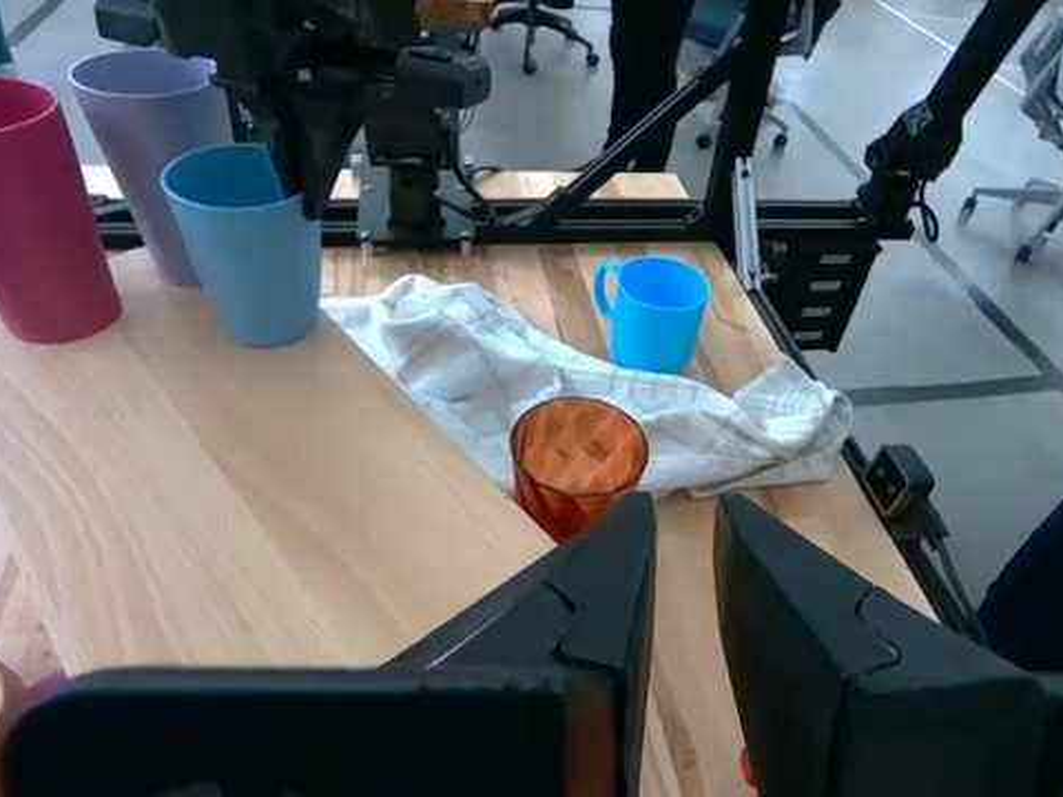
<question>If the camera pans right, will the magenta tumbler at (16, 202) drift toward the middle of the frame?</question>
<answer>No</answer>
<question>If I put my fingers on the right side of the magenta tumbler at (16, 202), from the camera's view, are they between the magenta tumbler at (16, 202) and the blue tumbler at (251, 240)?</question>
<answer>Yes</answer>
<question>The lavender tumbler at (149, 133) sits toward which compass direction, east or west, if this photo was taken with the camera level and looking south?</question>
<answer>East</answer>
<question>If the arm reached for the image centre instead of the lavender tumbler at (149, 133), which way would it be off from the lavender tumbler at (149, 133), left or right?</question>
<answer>Right</answer>
